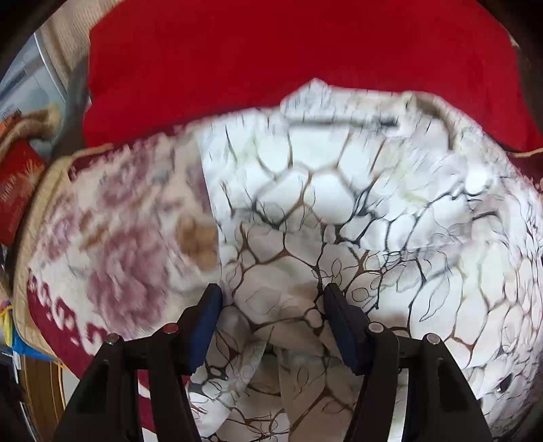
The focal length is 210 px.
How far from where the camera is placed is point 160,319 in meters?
0.132

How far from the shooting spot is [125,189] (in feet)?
0.777

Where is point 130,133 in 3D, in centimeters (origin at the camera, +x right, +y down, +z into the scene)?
(-33.1, -23.4, 36.8)

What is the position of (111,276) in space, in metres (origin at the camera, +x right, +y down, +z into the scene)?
(-0.162, 0.044, 0.162)

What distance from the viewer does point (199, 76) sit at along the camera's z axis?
30.7cm

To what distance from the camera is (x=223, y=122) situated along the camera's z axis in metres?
0.174

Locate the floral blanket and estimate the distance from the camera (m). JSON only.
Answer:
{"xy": [119, 238], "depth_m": 0.185}

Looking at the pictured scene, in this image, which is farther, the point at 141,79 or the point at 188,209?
the point at 141,79

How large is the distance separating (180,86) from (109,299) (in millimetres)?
402

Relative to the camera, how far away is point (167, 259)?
0.512 ft

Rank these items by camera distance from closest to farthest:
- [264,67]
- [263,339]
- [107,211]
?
1. [263,339]
2. [107,211]
3. [264,67]

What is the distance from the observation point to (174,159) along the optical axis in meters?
0.224

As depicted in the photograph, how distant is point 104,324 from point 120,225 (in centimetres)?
11.4

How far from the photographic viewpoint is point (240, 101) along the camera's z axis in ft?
1.056

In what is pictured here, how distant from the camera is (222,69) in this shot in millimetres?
298

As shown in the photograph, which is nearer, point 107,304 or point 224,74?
point 107,304

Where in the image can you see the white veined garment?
[339,210]

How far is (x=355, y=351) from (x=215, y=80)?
437 mm

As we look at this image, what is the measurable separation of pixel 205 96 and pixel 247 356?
0.416 m
